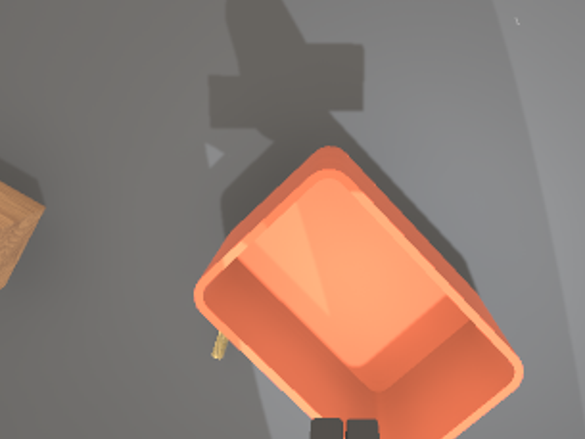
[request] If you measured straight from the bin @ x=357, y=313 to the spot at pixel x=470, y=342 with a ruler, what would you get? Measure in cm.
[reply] Approximately 5 centimeters
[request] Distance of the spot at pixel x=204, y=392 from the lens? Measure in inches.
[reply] Approximately 11 inches
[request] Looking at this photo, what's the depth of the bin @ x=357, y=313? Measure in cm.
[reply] Approximately 27 centimeters
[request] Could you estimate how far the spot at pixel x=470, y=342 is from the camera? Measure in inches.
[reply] Approximately 10 inches
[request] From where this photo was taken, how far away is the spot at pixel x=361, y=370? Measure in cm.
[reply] Approximately 27 centimeters
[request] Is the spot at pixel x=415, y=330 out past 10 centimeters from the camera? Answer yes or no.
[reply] Yes
